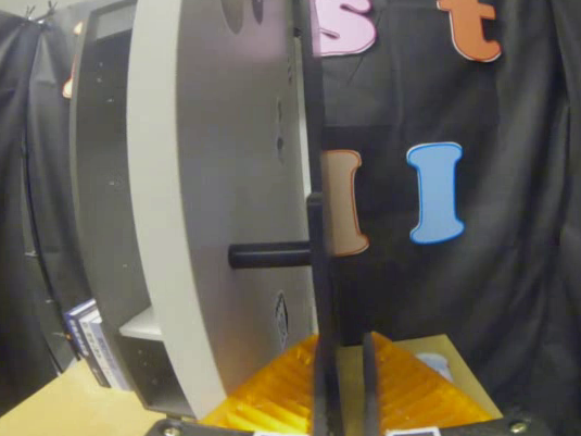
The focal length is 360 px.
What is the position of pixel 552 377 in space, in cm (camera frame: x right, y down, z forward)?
(90.7, 69.8, 90.8)

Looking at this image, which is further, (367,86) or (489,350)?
(489,350)

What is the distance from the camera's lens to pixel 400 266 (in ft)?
3.13

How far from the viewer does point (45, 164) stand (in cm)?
93.8

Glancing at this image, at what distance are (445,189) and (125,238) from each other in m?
0.79

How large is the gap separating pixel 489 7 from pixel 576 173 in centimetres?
65.9

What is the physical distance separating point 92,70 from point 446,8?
92.9 centimetres

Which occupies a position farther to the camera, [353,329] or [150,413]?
[353,329]

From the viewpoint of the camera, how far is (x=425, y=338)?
992 mm

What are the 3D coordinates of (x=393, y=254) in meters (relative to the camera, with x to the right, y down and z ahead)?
(0.281, 0.119, 0.947)

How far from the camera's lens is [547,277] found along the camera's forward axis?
3.095 feet

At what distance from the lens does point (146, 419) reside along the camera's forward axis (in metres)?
0.66

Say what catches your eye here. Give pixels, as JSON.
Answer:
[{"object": "worktop", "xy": [80, 430]}, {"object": "cabinet door", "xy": [198, 151]}, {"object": "dark handle", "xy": [274, 256]}]

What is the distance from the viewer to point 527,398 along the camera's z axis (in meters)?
1.03

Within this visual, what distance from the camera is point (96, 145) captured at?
1.738 ft

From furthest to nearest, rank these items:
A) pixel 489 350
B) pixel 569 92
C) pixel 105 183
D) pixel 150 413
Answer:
pixel 489 350 → pixel 569 92 → pixel 150 413 → pixel 105 183

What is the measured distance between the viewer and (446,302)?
972 millimetres

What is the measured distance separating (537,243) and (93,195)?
3.815 ft
